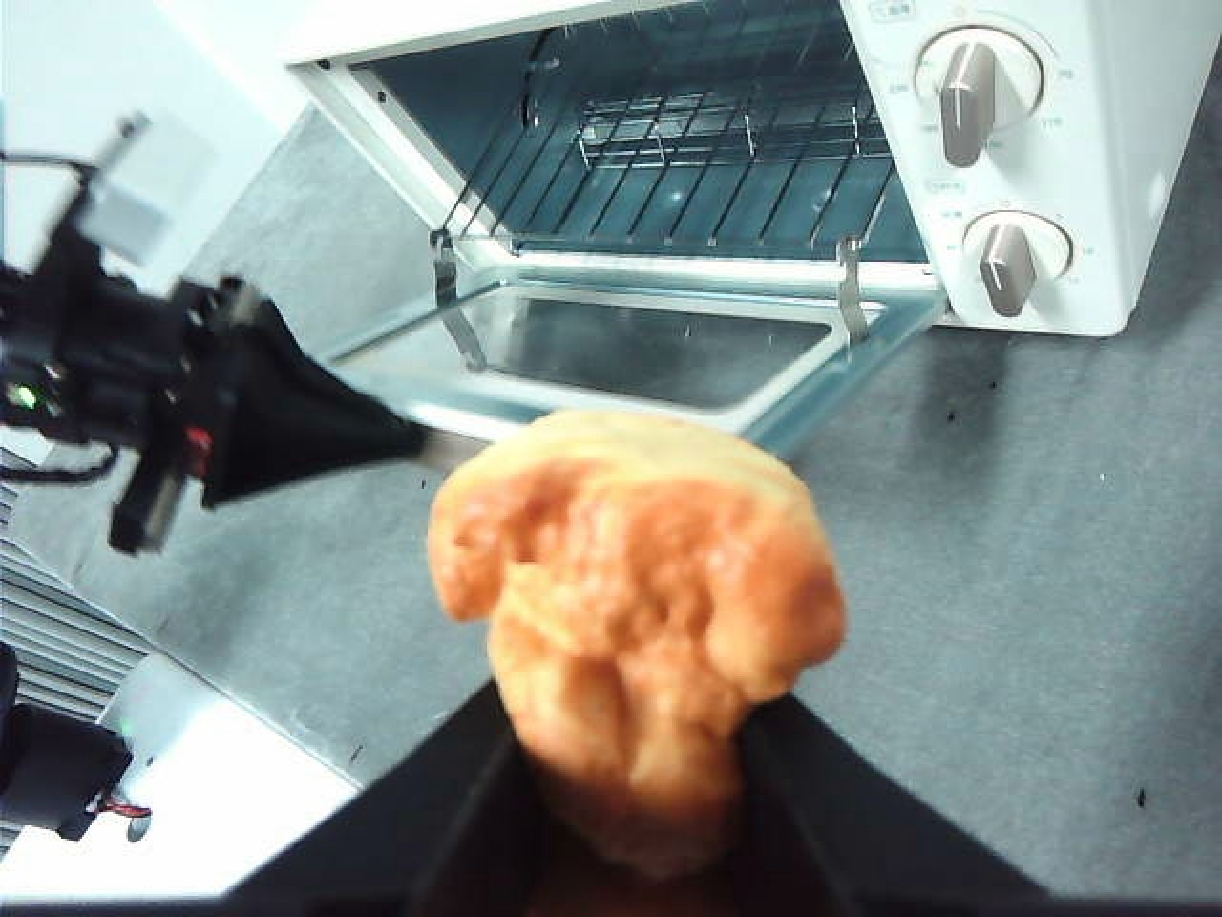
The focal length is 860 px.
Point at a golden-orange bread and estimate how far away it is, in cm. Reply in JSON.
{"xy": [642, 554], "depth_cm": 8.5}
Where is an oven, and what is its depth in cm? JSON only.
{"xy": [701, 209], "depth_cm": 50.2}
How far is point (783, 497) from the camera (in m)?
0.092
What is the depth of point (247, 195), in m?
0.893
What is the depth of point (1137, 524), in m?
0.320
